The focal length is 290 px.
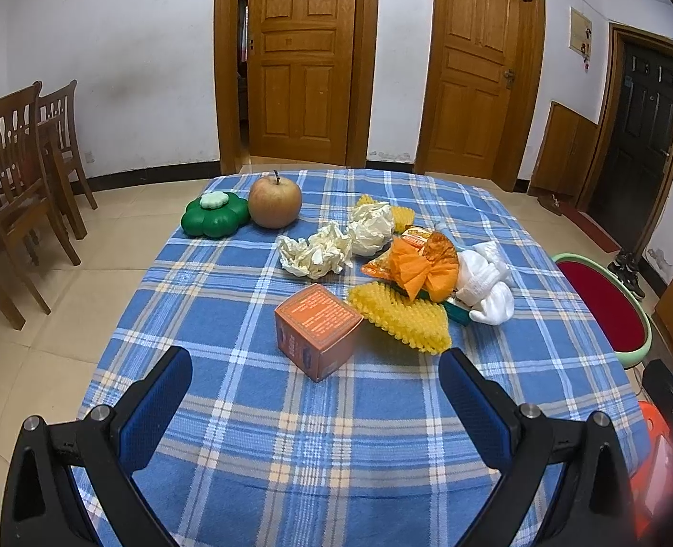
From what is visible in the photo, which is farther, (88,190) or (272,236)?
(88,190)

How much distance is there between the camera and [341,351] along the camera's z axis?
0.204 metres

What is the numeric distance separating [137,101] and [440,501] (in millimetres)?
2213

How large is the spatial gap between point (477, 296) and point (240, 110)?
2.482 metres

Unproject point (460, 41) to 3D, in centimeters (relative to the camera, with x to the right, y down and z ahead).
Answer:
(93.3, -164.9, 148.8)

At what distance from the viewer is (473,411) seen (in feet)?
0.263

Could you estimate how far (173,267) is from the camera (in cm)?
29.0

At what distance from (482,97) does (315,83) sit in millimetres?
1301

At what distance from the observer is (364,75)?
1.503m

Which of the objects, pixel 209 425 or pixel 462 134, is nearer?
pixel 209 425

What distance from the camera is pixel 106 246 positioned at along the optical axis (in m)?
1.196

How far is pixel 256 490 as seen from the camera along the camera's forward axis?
139 mm

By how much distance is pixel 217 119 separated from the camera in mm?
1565

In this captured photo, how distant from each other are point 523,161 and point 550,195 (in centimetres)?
42.3

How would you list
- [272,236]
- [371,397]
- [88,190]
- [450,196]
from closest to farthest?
1. [371,397]
2. [272,236]
3. [450,196]
4. [88,190]

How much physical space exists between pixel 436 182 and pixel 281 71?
6.017 ft

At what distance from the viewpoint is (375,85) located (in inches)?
60.58

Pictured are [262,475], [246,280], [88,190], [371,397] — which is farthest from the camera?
[88,190]

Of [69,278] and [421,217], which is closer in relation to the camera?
[421,217]

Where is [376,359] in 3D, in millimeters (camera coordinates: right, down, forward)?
(32, 69, 227)

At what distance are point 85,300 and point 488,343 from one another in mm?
1393

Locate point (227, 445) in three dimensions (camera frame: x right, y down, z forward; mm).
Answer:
(-70, 114, 160)

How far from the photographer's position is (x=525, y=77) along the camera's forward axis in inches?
60.25
